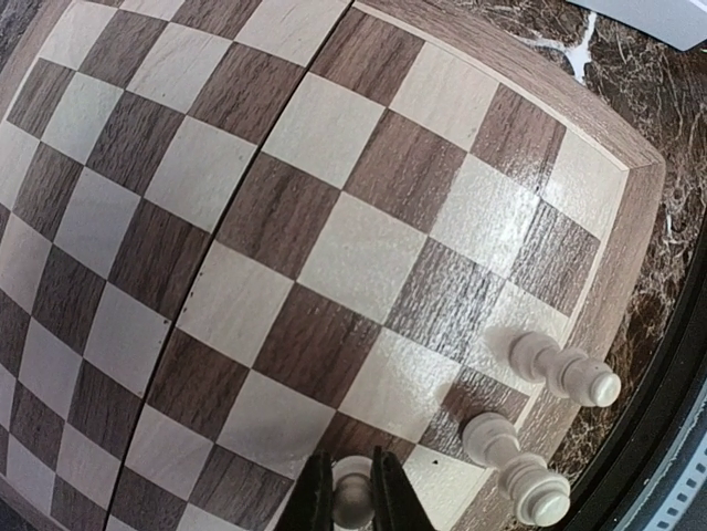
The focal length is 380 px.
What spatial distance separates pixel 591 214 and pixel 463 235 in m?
0.05

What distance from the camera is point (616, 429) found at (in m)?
0.14

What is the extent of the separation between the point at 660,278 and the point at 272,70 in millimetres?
194

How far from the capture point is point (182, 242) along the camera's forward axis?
11.1 centimetres

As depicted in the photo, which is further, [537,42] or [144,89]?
[537,42]

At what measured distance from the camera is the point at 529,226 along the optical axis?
0.374 ft

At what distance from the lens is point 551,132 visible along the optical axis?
0.373ft

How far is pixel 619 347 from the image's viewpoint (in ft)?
0.46

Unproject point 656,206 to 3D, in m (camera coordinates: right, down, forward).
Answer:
(0.126, -0.025, 0.116)

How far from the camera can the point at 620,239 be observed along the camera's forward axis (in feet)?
0.38

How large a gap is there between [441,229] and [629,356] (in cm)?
12.2

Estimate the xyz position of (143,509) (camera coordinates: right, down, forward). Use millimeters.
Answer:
(-78, 93, 112)

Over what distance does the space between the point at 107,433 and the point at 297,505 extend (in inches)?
3.55

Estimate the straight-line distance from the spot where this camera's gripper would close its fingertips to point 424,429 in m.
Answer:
0.03

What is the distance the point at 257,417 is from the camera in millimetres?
112

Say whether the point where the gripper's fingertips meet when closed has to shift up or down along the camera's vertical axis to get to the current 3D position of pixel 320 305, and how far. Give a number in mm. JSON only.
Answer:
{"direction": "up", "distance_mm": 43}

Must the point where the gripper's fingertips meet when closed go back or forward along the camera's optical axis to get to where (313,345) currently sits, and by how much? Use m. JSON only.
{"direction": "forward", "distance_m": 0.020}

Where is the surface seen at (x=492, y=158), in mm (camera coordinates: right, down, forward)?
(48, -35, 113)

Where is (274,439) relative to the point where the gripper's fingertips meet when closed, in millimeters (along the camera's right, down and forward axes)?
(-25, 2, 20)

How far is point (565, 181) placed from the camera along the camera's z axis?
11.4 cm

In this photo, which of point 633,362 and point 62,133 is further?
point 633,362

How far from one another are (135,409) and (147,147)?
0.09m

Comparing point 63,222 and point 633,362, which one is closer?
point 63,222

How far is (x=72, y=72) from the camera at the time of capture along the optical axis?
10.9cm

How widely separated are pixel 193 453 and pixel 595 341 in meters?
0.15
